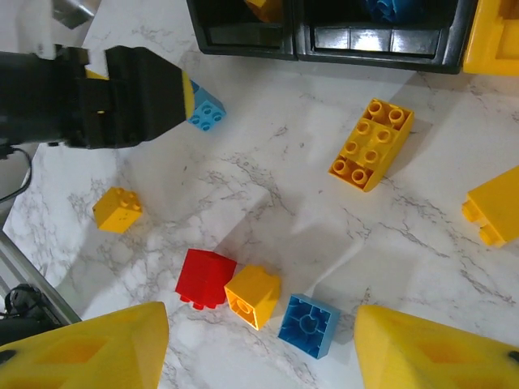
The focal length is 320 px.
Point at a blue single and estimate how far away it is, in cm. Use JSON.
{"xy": [308, 325], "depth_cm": 22.4}
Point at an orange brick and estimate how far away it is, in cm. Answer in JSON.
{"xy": [253, 296], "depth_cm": 23.4}
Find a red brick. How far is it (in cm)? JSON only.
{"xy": [204, 278], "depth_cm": 25.6}
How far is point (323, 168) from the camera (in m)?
0.26
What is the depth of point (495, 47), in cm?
17.7
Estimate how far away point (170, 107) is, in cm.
22.5
